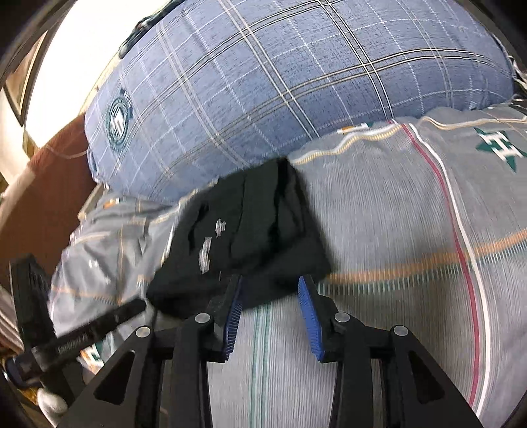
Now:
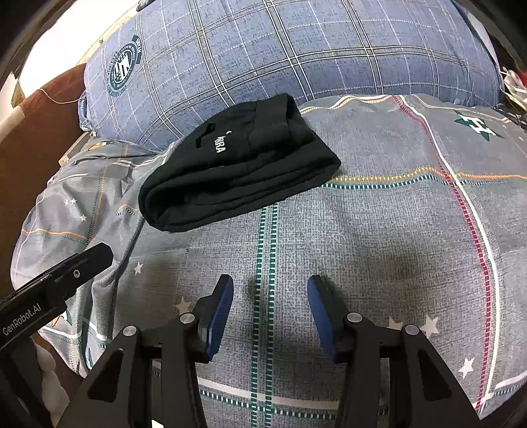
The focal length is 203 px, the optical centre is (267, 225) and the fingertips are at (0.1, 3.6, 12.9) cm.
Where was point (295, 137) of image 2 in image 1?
[281, 241]
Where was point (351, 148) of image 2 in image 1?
[353, 227]
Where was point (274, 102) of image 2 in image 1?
[262, 175]
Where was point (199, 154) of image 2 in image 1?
[188, 267]
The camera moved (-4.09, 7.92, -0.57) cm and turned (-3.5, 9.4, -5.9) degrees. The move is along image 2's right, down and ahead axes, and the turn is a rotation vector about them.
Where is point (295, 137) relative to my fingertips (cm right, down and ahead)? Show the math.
Match in image 1: (281, 241)
Lens distortion: too large to triangulate
Depth ≈ 17.1 cm
Right of the camera ≈ 2.5 cm
Down from the camera ≈ -8.0 cm
Offset = (right, down, depth) − fingertips = (2.5, -8.0, 17.1) − (0.1, 3.6, 12.9) = (2.4, -11.6, 4.2) cm
Would the fingertips close on that exact spot? no
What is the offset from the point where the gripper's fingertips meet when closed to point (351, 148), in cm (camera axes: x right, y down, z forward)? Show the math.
Match in image 1: (353, 227)
Lens distortion: too large to triangulate
Depth ≈ 19.3 cm
Right of the camera ≈ 9.0 cm
Down from the camera ≈ -8.2 cm
Offset = (right, down, depth) − fingertips = (9.0, -8.2, 19.3) − (0.1, 3.6, 12.9) = (8.9, -11.8, 6.4) cm
Would the fingertips close on that exact spot? no
